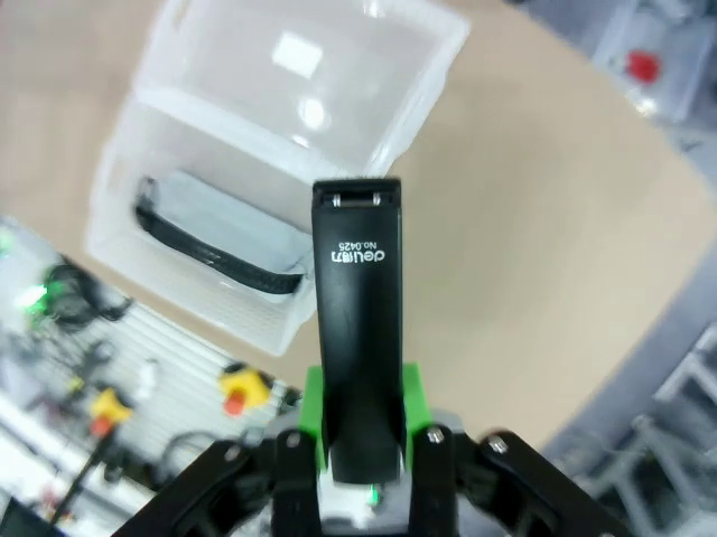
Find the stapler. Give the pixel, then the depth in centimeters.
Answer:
[356,326], 11.8 centimeters

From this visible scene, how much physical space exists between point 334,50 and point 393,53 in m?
0.066

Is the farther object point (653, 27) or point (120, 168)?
point (653, 27)

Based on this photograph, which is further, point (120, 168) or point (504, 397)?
point (504, 397)

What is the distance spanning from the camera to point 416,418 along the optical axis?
0.115m

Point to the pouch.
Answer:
(223,242)

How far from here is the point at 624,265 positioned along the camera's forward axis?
488 millimetres

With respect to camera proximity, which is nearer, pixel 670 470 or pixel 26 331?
pixel 26 331

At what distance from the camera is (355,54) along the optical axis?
0.405 metres

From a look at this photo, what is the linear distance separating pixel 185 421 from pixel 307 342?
0.465m

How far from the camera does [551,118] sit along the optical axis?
420 millimetres

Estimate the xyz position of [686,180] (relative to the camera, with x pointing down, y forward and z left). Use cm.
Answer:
(-13.5, 43.1, -46.0)

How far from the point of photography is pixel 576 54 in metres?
0.383

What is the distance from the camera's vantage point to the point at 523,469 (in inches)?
3.45

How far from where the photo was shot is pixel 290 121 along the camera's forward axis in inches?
17.23

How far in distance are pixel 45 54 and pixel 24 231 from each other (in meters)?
0.430

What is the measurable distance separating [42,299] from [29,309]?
1.46 inches

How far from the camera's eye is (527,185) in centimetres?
45.6

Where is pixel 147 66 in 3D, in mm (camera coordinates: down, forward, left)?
(-223, 350, 227)

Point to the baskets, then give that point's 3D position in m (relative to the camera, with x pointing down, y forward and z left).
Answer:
(448, 44), at (-0.228, 0.349, -0.087)
